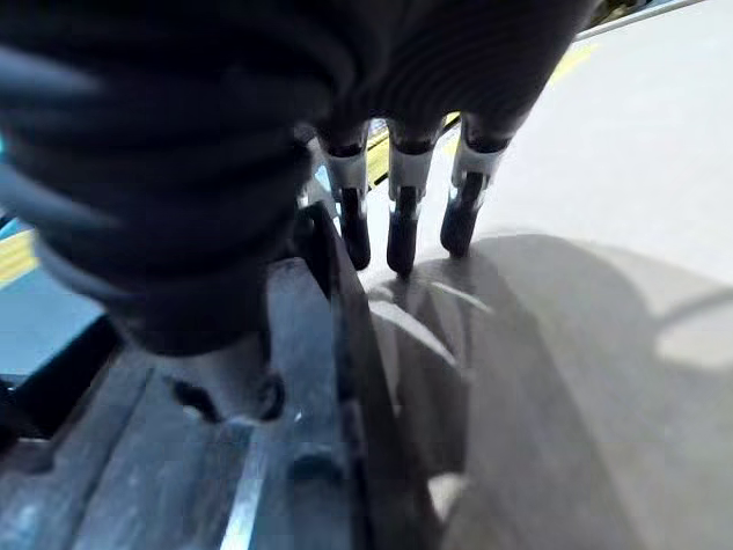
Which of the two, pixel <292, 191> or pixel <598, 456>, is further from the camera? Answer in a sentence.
That would be pixel <598, 456>.

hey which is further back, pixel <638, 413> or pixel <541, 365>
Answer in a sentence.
I think pixel <541, 365>.

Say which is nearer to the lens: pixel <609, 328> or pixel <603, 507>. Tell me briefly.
Pixel <603, 507>, I think.

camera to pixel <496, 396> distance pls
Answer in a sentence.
I'd say 11.1cm.

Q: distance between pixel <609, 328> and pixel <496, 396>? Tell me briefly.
Estimated: 4.1cm.

